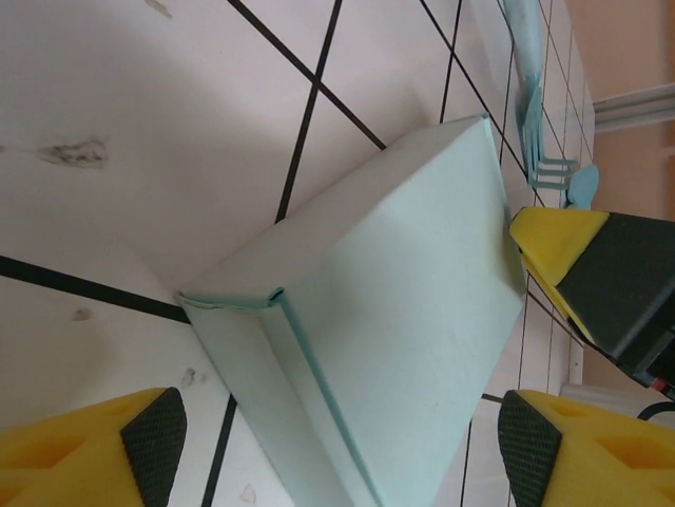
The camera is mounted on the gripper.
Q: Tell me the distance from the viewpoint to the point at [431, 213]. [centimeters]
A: Around 14.9 centimeters.
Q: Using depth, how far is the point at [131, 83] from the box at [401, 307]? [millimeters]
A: They're about 99 millimeters apart.
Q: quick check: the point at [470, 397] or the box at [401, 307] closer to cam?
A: The box at [401, 307] is closer to the camera.
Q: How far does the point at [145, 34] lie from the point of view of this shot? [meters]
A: I'd estimate 0.112 meters.
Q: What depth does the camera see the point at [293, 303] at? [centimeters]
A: Its depth is about 9.7 centimeters.
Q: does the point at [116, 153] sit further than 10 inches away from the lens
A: no
